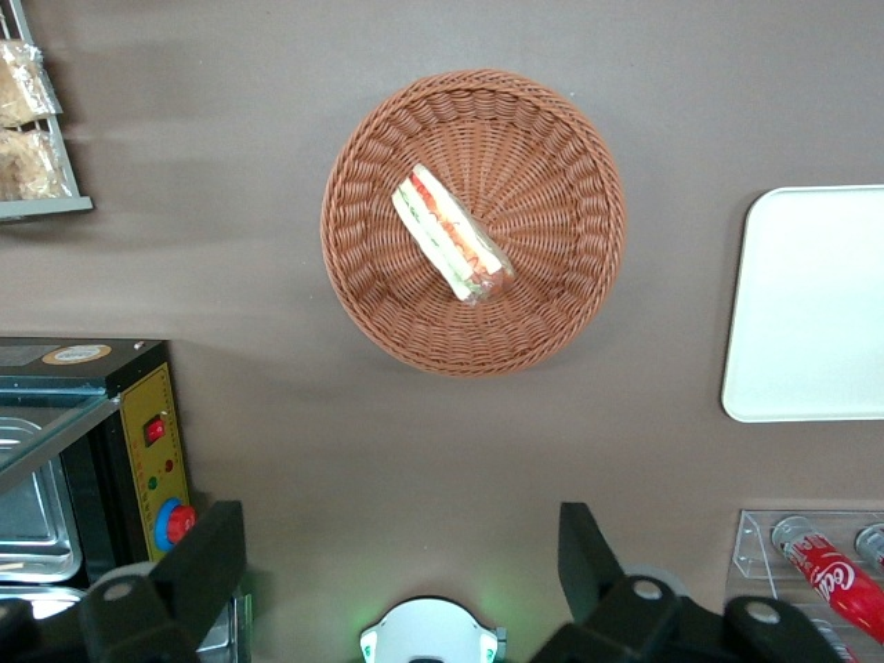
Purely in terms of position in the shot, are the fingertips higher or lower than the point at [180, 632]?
Higher.
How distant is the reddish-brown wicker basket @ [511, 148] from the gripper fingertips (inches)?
17.6 inches.
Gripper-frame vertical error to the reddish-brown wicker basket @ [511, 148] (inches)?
Up 7.0 inches.
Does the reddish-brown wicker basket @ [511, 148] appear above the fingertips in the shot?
Yes.
